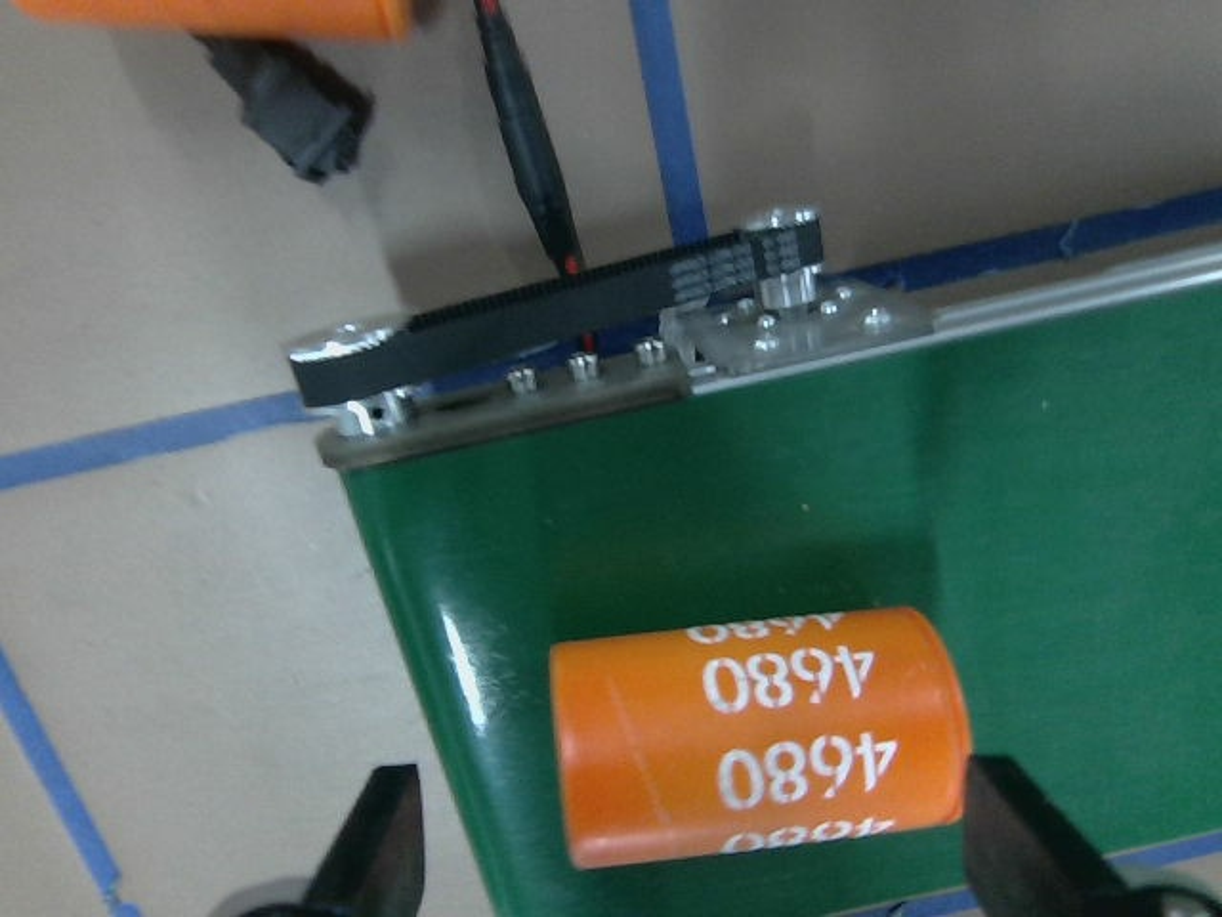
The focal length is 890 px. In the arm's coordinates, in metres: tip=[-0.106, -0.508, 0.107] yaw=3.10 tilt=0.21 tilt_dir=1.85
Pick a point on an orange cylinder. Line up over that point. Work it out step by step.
Orange cylinder: at (739, 736)
Where the gripper would land: (671, 716)
Gap right in the image ≈ 0.013 m
Gap up in the image ≈ -0.004 m
Image right, in the arm's axes = (cos(yaw), sin(yaw)) = (cos(3.10), sin(3.10)) = (-0.999, 0.042)
Image up, in the arm's axes = (-sin(yaw), cos(yaw)) = (-0.042, -0.999)
Move = gap right * image right + gap up * image up = 0.013 * (-0.999, 0.042) + (-0.004) * (-0.042, -0.999) = (-0.013, 0.005) m
New position = tip + move = (-0.106, -0.508) + (-0.013, 0.005) = (-0.119, -0.503) m
Distance to move = sqrt((-0.013)^2 + 0.005^2) = 0.014 m
Lined up before moving (within 0.02 m)? 0.014 < 0.02, so yes
